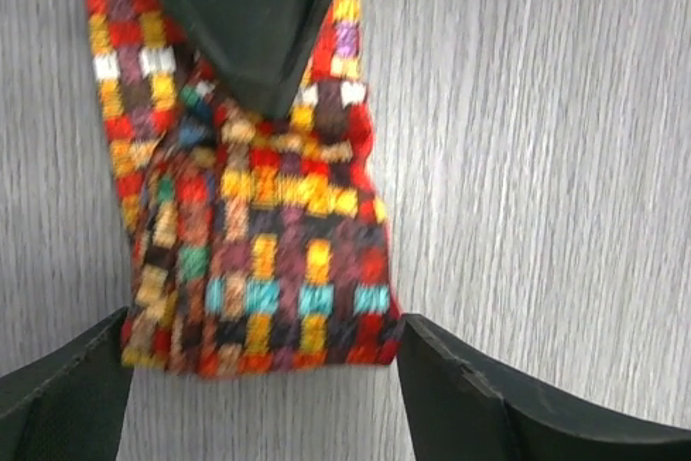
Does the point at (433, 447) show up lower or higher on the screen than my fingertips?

lower

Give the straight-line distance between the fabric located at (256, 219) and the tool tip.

about 1.5in

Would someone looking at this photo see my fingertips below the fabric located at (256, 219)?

yes

